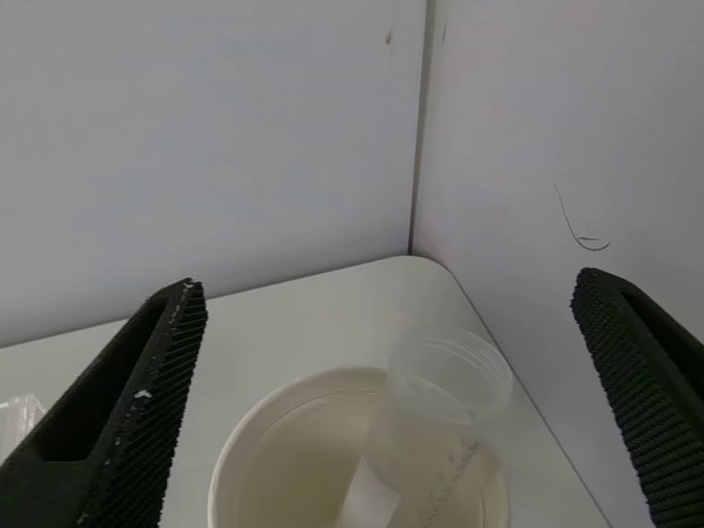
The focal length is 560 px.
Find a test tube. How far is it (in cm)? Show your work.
Location: (447, 393)
Opposite edges: (366, 433), (461, 487)
Apparent span = sqrt((461 - 366)^2 + (487 - 433)^2) = 109 px
Physical span: about 3.0 cm
Depth = focal length * physical span / apparent span = 560 * 3.0 / 109 = 15.4 cm
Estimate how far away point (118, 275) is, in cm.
30.3
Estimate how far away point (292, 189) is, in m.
0.30
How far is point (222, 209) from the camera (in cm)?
29.4
